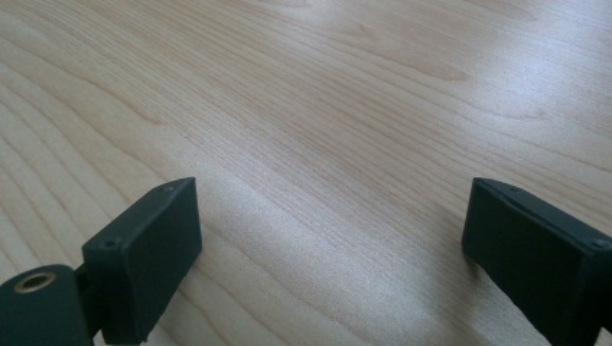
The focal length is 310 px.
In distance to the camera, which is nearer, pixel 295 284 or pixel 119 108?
pixel 295 284

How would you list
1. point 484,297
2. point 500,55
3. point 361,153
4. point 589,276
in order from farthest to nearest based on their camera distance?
point 500,55, point 361,153, point 484,297, point 589,276

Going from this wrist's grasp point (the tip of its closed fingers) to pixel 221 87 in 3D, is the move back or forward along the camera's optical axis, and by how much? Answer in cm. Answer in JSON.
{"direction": "forward", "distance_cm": 2.0}

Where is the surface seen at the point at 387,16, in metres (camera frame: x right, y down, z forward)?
(0.041, -0.077, 0.154)

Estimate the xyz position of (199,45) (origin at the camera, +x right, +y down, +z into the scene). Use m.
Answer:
(-0.049, -0.059, 0.144)

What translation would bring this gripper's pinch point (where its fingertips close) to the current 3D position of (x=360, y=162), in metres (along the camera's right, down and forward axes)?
(0.011, -0.010, 0.002)

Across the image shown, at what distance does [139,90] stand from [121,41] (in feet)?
0.113

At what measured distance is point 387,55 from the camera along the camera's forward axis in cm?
14.1

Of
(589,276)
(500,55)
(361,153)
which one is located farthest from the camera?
(500,55)

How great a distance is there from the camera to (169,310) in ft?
0.298

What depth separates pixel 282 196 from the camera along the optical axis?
10.8cm

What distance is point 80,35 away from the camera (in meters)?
0.148

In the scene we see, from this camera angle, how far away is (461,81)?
0.438 feet

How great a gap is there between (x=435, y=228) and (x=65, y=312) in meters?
0.096

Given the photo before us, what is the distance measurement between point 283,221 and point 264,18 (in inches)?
4.15

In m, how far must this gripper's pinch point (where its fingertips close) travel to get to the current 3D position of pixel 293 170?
0.015

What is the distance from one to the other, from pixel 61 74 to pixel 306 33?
0.361ft

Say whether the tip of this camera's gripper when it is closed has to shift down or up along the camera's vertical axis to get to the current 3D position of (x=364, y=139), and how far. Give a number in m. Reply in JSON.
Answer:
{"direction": "up", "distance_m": 0.019}

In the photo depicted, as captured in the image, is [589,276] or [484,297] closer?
[589,276]

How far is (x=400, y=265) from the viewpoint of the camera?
97mm

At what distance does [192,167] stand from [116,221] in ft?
0.165

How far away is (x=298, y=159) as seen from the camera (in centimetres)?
11.5

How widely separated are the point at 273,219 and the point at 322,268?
22 mm

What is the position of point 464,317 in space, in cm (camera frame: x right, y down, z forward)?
(4.6, 4.2, 9.0)

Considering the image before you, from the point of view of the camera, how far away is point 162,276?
0.226 ft

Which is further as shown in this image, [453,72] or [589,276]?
[453,72]

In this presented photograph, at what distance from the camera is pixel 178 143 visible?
0.388 feet
